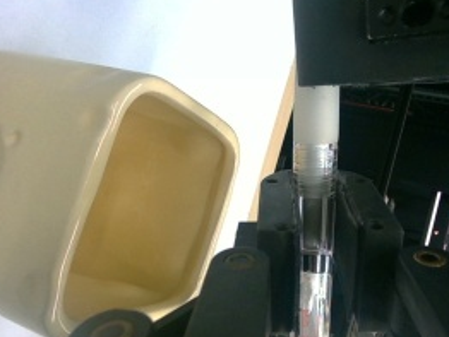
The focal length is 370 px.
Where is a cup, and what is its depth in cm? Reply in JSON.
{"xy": [77, 159], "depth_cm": 9.6}
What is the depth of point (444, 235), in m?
1.830
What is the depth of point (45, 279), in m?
0.095
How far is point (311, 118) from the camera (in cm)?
9.4
